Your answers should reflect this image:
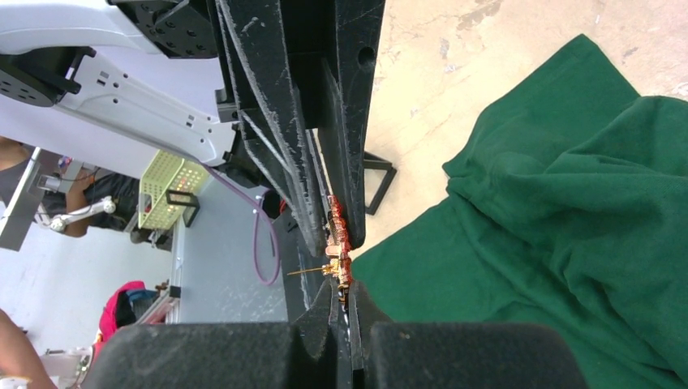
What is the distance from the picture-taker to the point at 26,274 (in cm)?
218.8

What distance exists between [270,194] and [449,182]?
15.56 inches

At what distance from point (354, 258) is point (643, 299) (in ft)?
1.086

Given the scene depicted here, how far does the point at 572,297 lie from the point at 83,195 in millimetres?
1842

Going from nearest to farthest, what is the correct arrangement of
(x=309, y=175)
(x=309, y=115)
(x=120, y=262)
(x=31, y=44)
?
(x=309, y=175)
(x=309, y=115)
(x=31, y=44)
(x=120, y=262)

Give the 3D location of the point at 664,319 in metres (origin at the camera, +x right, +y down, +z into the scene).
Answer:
(0.157, 0.060, 0.173)

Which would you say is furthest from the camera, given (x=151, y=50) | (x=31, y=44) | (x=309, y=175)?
(x=31, y=44)

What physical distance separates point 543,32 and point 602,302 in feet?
0.968

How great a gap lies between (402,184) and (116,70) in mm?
374

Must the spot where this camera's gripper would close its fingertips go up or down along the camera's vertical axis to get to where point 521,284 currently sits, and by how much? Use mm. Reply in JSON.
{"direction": "down", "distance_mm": 33}

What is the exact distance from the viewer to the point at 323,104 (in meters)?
0.167

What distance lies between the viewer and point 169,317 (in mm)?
869

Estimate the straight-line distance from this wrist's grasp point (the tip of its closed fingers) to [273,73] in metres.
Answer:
0.089

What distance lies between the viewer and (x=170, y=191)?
951 mm

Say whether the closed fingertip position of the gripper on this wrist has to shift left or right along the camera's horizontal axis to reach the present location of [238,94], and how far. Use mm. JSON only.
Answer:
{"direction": "left", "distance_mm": 51}

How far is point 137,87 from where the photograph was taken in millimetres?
437

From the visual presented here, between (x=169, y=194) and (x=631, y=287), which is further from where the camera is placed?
(x=169, y=194)

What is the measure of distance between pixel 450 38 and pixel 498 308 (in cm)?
35.1

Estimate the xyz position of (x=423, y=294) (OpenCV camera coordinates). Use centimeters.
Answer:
(7.8, 10.3, 37.8)

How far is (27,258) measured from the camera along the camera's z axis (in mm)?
2221

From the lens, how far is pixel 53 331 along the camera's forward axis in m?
2.166

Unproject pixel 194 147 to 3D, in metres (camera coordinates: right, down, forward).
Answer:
(-0.221, -0.073, 0.498)

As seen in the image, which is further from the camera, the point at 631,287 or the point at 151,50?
the point at 151,50

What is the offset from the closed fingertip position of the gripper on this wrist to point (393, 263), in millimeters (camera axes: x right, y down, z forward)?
(54, 41, 273)

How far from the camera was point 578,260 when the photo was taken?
8.06 inches

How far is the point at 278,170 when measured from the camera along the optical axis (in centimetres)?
17.8

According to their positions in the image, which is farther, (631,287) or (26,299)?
(26,299)
